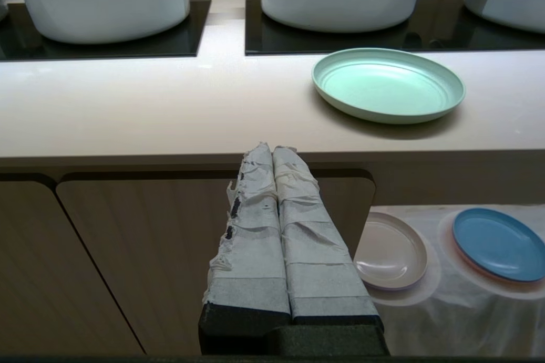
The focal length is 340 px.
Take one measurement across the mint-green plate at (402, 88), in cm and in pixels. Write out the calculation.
Physical size ≈ 19.2 cm
Edges: (312, 78), (465, 95)
Size in the image = √((465 − 312)² + (95 − 78)²) = 154 px
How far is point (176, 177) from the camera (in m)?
0.403
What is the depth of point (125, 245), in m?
0.482
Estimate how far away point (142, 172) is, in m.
0.400
